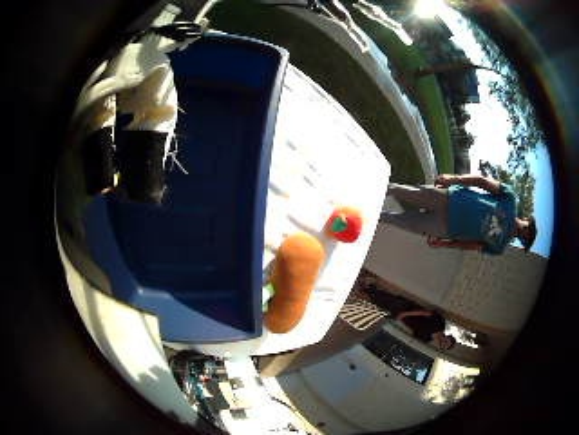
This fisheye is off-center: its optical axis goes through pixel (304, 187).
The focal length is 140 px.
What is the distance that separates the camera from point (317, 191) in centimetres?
28.1

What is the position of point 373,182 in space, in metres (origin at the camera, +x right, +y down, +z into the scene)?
(0.222, -0.056, 0.387)

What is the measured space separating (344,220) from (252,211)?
0.591 feet

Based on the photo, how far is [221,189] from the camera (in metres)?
0.185

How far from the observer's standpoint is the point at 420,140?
88.81 inches

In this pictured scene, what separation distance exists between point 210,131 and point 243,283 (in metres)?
0.222

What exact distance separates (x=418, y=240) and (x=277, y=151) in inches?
72.51

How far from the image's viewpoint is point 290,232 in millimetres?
259

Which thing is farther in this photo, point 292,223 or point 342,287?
point 342,287

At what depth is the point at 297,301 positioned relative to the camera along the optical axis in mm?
183

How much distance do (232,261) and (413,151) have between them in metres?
3.488

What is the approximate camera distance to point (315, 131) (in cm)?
26.3

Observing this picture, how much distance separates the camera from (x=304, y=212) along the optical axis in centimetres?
27.1

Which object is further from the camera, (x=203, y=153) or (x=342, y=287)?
(x=342, y=287)

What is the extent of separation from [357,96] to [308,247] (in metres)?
1.900

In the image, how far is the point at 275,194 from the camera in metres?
0.237

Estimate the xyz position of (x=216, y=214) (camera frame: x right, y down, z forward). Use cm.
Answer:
(-12.9, 2.2, 18.4)

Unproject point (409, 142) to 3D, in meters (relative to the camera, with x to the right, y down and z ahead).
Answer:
(2.236, -1.196, 2.189)

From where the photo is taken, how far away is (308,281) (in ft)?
0.631

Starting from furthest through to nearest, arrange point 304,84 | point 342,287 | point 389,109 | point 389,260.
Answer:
1. point 389,109
2. point 389,260
3. point 342,287
4. point 304,84

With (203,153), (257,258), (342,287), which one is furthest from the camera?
(342,287)

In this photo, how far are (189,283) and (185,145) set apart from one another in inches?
8.73

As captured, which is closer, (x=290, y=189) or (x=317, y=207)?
(x=290, y=189)
